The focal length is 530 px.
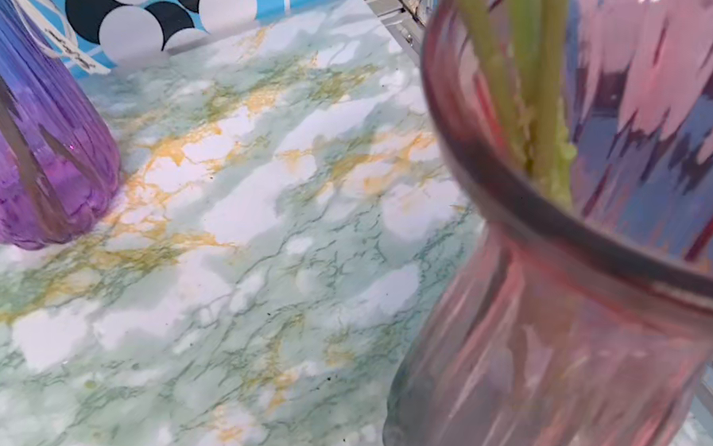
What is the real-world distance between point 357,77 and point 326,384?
0.838ft

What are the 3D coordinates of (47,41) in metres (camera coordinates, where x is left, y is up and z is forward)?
(0.176, 0.096, 0.294)

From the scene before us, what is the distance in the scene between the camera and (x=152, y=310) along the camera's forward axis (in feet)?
1.041

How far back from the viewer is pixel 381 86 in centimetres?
44.8

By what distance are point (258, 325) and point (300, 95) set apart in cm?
20.2

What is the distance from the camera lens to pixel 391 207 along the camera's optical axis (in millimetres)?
370

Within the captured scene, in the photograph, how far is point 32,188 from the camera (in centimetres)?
30.5

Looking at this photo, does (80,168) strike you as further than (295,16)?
No

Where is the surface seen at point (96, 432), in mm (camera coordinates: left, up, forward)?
(143, -108, 269)

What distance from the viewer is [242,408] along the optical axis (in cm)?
28.1

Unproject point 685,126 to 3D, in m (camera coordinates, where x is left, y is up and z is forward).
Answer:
(-0.079, 0.021, 0.146)

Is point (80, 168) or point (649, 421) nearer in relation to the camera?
point (649, 421)

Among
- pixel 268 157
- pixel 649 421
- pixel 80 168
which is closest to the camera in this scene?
pixel 649 421

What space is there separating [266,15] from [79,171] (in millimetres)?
278

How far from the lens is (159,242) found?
1.149 ft

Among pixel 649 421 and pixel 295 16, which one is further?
pixel 295 16

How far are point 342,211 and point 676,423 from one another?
0.242 meters

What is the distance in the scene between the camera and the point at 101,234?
0.355m

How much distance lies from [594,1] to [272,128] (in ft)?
1.021

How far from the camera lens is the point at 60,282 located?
330mm

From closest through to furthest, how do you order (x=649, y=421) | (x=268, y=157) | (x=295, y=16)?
(x=649, y=421) < (x=268, y=157) < (x=295, y=16)

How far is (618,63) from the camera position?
14.1 cm

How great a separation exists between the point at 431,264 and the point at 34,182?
248mm
